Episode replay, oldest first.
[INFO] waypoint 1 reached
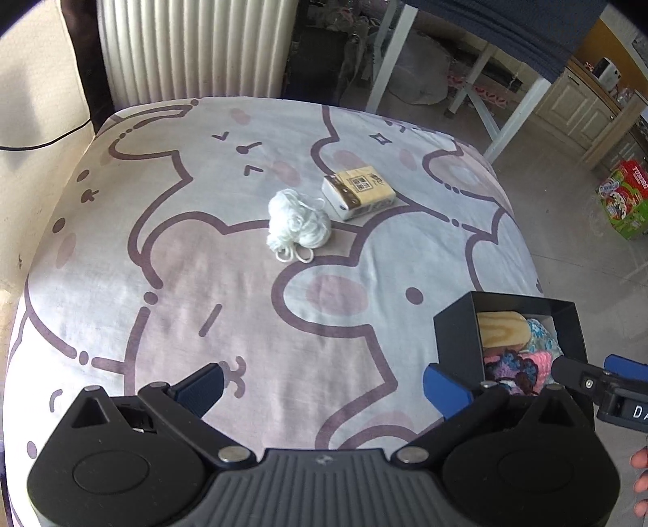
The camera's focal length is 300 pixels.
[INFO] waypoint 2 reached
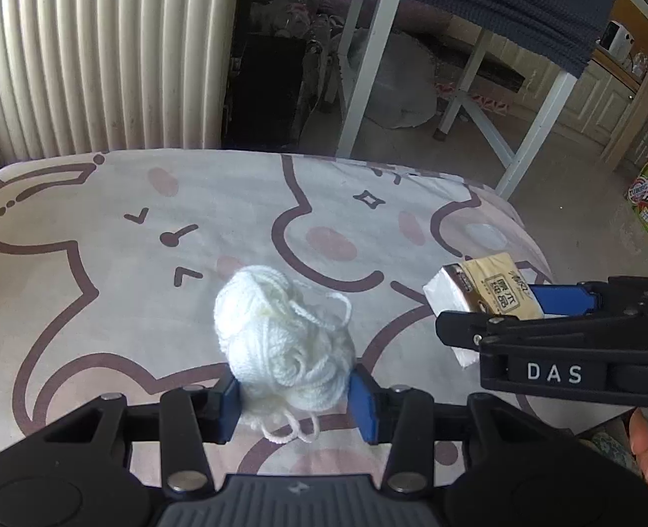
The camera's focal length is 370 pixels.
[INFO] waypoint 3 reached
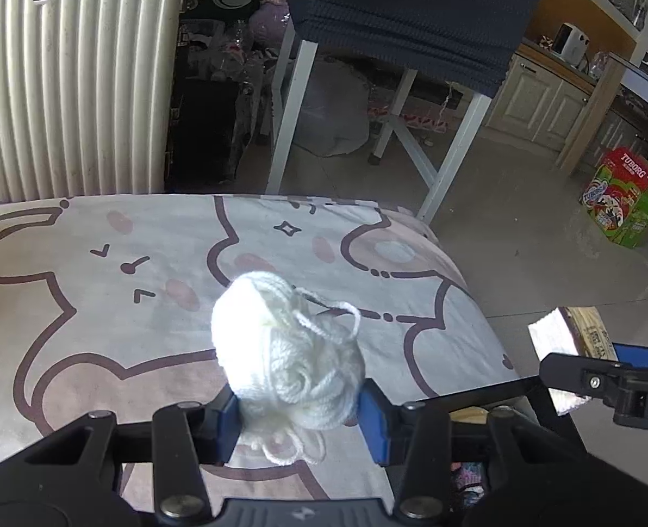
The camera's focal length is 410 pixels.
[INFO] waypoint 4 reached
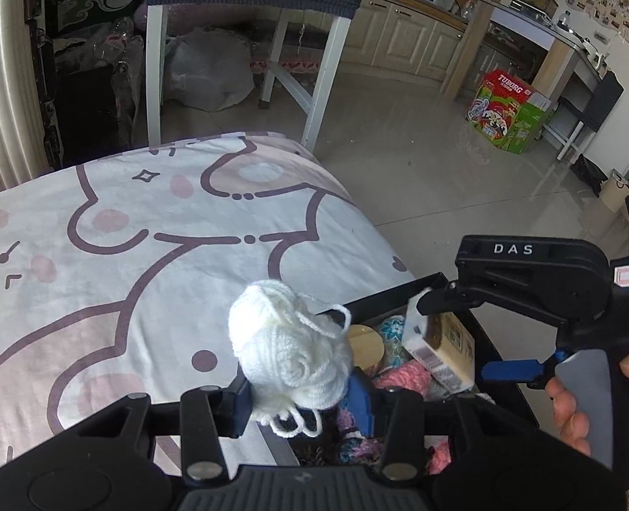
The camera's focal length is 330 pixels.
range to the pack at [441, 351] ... 21.4 centimeters
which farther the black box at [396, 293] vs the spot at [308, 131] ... the spot at [308, 131]
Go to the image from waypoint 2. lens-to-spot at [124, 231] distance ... 30.6 centimeters
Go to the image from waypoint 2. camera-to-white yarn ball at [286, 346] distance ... 12.8 centimeters
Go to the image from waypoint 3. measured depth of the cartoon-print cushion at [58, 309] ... 35.7 centimeters
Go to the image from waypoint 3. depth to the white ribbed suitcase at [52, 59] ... 37.5 centimeters
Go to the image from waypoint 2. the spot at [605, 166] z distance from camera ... 151.5 centimeters
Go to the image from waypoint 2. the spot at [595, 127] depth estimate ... 148.9 centimeters
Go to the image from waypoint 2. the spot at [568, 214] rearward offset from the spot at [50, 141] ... 57.4 centimeters
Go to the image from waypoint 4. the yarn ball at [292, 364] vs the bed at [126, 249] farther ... the bed
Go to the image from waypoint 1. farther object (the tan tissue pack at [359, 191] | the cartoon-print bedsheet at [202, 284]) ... the tan tissue pack
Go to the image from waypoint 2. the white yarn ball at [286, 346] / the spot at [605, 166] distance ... 212.2 centimeters
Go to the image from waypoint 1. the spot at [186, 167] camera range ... 33.6 centimeters
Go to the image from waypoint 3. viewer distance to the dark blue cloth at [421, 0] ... 52.5 centimeters
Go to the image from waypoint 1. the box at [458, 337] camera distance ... 26.6 centimeters
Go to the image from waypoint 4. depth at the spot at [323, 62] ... 59.7 centimeters
